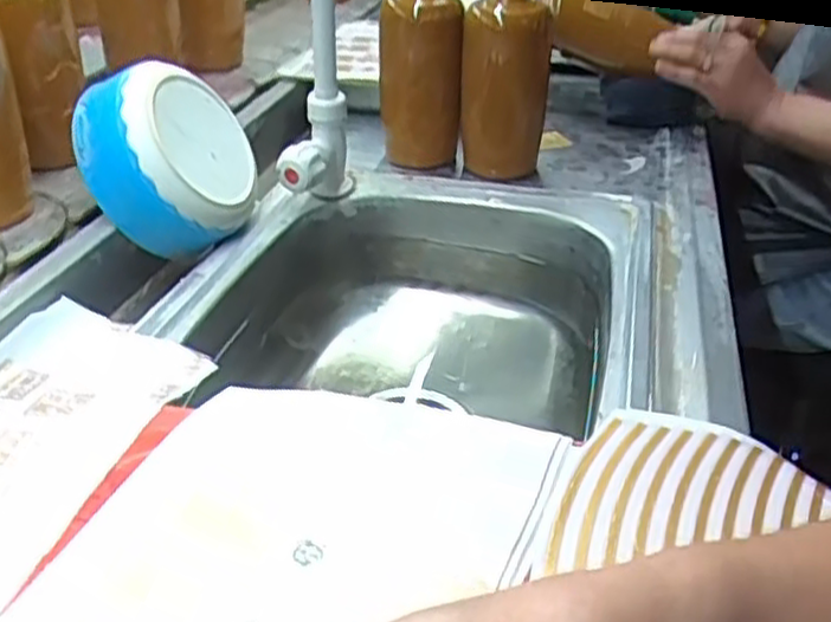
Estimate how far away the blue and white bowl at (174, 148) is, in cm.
67.2
